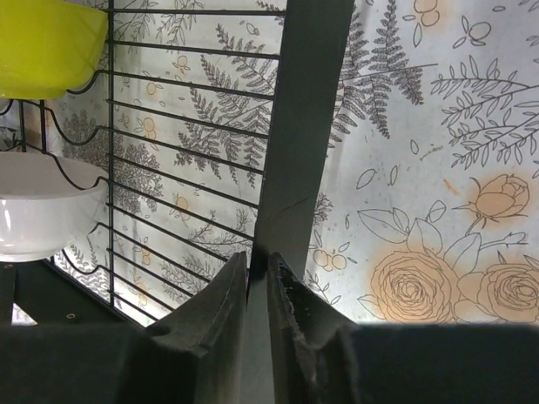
fingertip plane to the yellow-green bowl located at (15, 48): 10 cm.
the plain white bowl located at (2, 205) depth along approach from the fingertips: 6 cm.
left or right from the jaws to the plain white bowl located at (2, 205): Left.
fingertip-to-yellow-green bowl located at (15, 48) lateral offset: Left: 12 cm.
